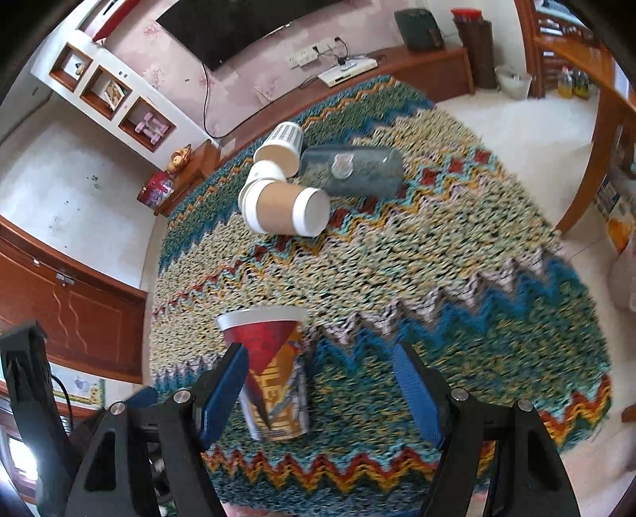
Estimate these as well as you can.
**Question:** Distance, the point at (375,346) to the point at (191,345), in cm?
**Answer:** 28.4 centimeters

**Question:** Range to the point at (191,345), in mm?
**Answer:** 338 millimeters

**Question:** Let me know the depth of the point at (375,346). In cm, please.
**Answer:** 21.5 centimeters

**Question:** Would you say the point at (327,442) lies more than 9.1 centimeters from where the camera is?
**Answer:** yep

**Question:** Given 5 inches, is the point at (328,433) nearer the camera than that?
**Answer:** nope

